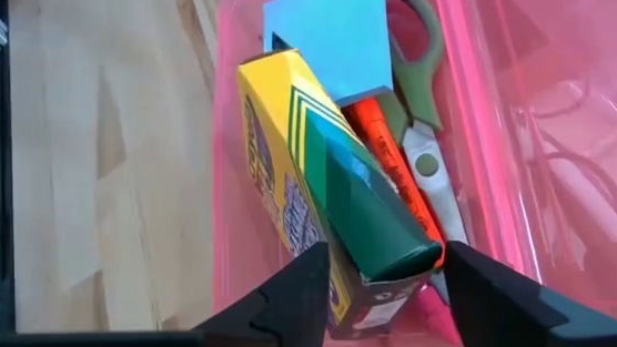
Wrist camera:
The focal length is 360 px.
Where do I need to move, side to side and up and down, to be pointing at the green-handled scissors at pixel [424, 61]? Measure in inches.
Right: 1.0 in and up: 2.2 in.
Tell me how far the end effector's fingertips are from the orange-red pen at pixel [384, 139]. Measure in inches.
3.0 in.
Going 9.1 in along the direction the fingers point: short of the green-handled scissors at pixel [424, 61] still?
Nope.
